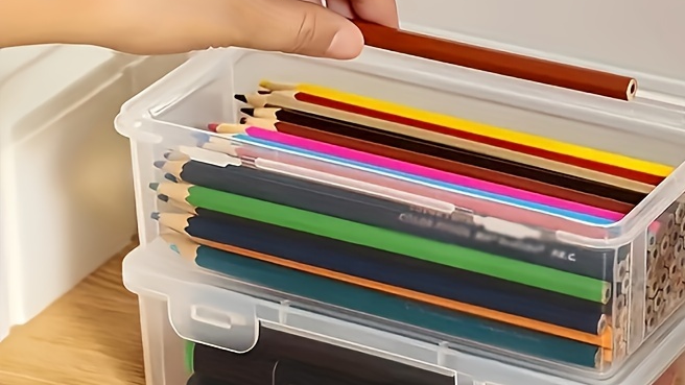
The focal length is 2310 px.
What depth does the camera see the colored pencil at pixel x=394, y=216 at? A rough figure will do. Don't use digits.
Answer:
thirty-two inches
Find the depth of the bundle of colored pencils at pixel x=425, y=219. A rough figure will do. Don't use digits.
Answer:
thirty-two inches
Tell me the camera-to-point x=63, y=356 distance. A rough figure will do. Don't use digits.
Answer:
thirty-six inches
